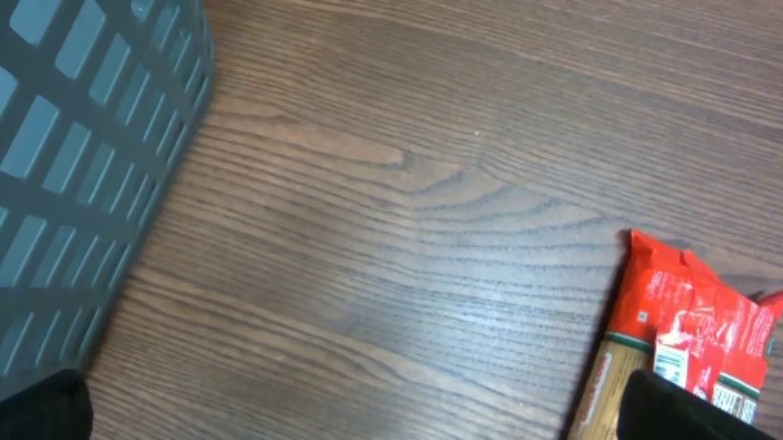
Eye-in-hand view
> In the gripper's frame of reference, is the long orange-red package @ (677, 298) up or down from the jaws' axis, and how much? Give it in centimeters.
Down by 8.7 cm.
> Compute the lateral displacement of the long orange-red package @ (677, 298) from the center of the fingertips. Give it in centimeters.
Right by 18.2 cm.
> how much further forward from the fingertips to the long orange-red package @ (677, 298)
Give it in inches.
6.2 in.
